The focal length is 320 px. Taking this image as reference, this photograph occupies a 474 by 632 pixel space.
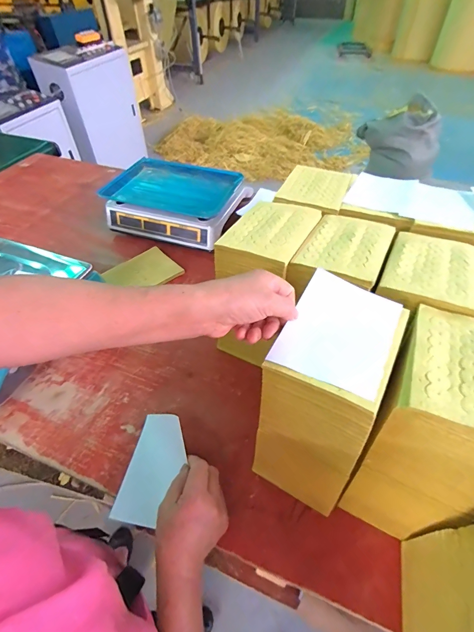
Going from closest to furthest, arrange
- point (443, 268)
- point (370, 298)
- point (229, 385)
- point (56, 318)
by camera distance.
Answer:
point (56, 318)
point (370, 298)
point (443, 268)
point (229, 385)

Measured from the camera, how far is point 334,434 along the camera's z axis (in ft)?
1.121

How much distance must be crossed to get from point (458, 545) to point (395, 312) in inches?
9.58

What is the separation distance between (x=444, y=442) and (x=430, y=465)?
42 mm

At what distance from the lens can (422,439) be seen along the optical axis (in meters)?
0.308

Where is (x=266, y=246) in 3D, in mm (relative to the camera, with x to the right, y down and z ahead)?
(43, -102, 467)

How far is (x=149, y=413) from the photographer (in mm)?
535

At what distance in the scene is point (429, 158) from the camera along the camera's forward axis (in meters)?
1.972

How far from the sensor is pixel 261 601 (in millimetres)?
1024

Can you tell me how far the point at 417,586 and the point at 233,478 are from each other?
243 millimetres

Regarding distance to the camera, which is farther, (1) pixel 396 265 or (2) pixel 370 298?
(1) pixel 396 265

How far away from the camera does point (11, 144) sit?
123.7 centimetres

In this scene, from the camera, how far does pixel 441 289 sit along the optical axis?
1.323ft

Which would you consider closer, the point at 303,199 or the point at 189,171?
the point at 303,199

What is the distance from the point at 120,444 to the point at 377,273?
45.9 centimetres

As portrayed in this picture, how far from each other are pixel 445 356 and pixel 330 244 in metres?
0.221

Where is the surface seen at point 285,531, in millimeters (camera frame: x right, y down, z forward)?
(64, 283, 420)

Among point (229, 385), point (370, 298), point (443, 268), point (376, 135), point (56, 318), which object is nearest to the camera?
point (56, 318)

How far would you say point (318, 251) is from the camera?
0.468 m

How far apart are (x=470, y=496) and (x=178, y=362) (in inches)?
17.70

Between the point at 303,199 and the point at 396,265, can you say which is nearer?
the point at 396,265

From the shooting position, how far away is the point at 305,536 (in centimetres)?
41.4

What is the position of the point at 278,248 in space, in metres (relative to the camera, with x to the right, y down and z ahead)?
(0.060, -0.098, 0.464)
